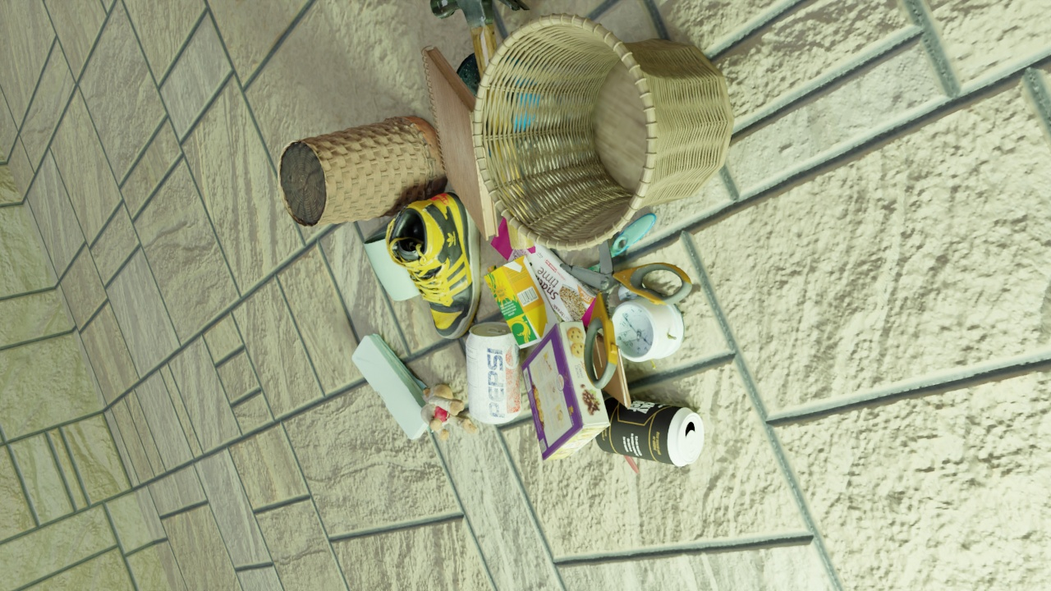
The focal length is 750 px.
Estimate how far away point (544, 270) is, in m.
1.032
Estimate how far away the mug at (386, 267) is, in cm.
120.8
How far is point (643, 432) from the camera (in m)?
0.915
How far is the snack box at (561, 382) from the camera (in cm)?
99.5
